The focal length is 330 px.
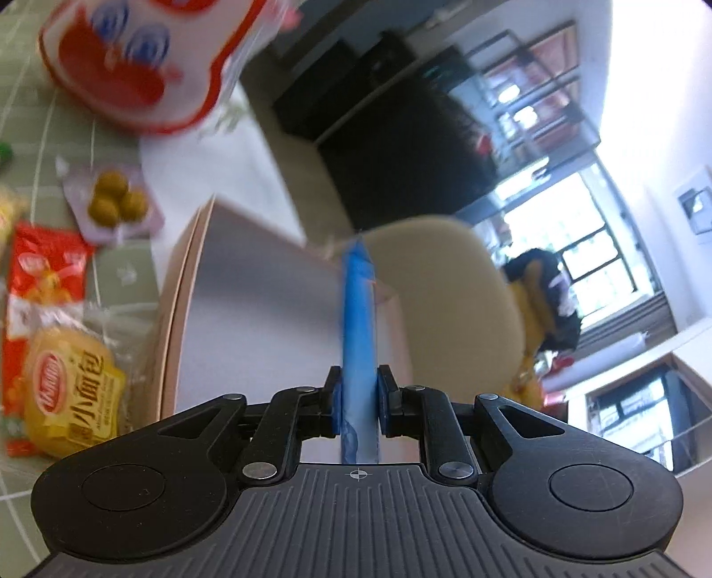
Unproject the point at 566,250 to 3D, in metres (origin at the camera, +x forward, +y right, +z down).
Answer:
(3.543, 2.607, -0.546)

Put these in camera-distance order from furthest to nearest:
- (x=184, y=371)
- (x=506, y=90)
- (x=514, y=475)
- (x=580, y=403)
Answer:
(x=580, y=403)
(x=506, y=90)
(x=184, y=371)
(x=514, y=475)

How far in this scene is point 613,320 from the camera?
10.639 ft

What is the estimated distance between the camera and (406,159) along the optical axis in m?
1.897

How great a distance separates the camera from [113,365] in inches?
5.33

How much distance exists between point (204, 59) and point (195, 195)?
4.89 inches

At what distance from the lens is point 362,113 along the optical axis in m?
2.038

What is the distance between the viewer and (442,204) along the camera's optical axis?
179.0 cm

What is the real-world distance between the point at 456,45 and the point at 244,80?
1459mm

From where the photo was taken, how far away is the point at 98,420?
4.57 inches

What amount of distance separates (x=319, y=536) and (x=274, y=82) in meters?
2.859

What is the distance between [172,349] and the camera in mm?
143

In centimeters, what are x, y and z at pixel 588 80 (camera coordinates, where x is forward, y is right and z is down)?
(217.3, 228.3, -210.9)

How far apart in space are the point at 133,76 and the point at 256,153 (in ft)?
0.607

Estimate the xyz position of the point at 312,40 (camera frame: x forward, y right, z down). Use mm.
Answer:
(2278, -389, -2217)

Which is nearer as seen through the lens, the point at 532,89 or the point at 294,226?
the point at 294,226

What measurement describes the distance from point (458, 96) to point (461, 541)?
2.305 meters

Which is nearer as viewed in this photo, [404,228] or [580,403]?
[404,228]

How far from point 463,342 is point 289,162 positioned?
1731mm

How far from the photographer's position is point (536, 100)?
2.481 meters

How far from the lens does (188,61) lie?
0.192m

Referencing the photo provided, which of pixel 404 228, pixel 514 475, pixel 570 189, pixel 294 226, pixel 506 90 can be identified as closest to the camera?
pixel 514 475
